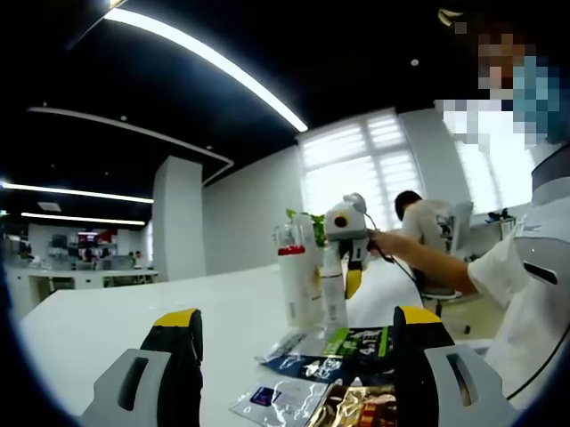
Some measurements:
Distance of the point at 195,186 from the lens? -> about 2.89 m
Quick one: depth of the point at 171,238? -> about 2.37 m
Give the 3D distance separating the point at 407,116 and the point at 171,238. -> about 3.94 m
